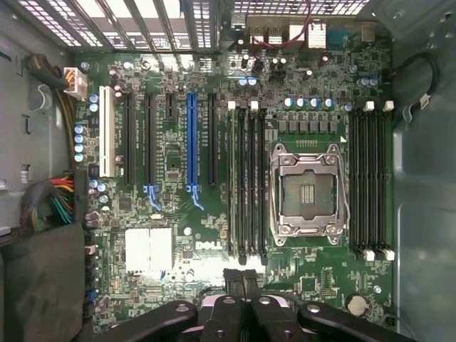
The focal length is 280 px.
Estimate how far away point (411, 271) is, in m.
0.269
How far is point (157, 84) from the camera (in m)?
0.282
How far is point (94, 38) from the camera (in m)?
0.254
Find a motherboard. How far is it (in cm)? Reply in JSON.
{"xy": [244, 159], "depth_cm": 28.4}
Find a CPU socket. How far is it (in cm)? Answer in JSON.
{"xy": [308, 194], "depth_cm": 28.6}
